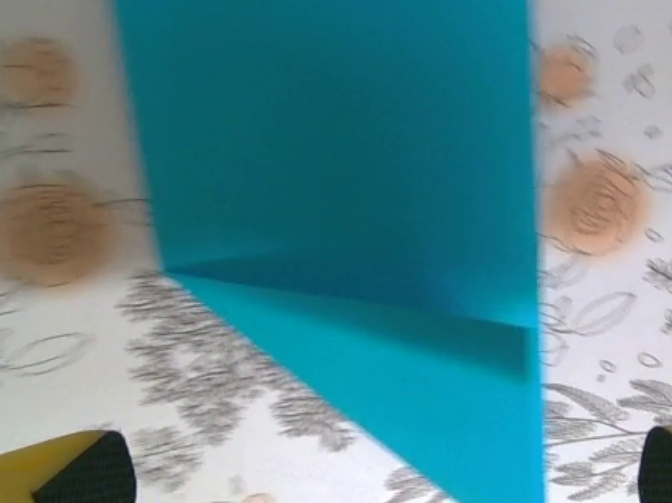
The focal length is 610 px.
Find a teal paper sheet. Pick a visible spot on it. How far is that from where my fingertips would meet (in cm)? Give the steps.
Where the fingertips would meet: pixel (384, 456), depth: about 9.4 cm
Teal paper sheet: pixel (322, 16), depth: about 15.9 cm
Forward = object depth - fingertip depth = 15.9 - 9.4 = 6.5 cm
Right of the fingertips: about -1.5 cm
Down from the fingertips: about -9.2 cm
Total distance = sqrt(forward^2 + right^2 + down^2) = sqrt(6.5^2 + (-1.5)^2 + (-9.2)^2) = 11.4 cm
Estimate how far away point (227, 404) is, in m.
0.16
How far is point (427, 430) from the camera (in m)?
0.17
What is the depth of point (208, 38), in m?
0.15
